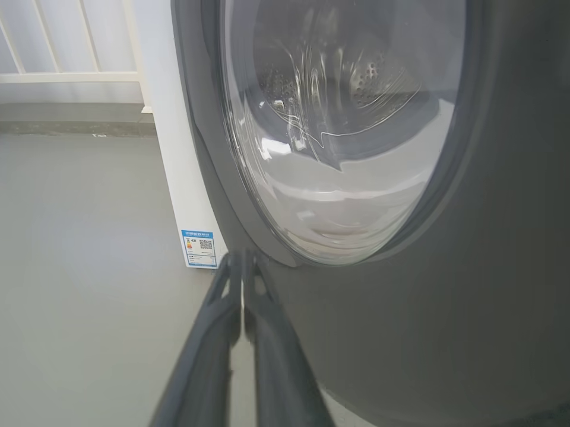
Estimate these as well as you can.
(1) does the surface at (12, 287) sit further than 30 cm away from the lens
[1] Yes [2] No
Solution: 1
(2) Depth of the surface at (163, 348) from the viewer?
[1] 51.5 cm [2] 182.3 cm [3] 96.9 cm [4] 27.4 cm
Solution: 1
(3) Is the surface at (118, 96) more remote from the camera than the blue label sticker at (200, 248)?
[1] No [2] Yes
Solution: 2
